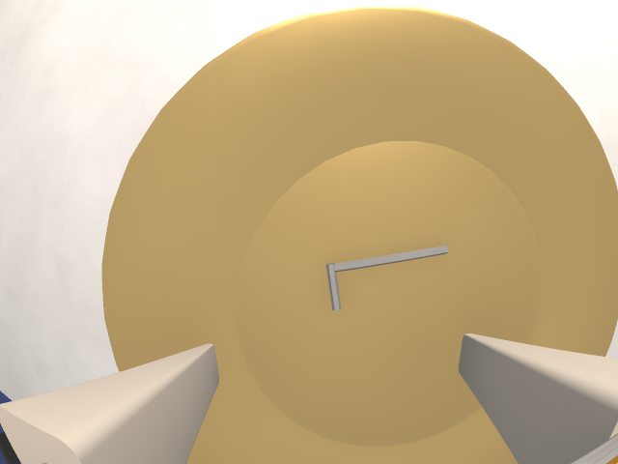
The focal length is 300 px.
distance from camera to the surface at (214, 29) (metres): 0.11
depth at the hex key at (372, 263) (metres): 0.11
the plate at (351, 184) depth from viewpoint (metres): 0.11
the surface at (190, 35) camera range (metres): 0.11
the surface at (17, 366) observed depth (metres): 0.12
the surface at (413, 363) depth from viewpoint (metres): 0.11
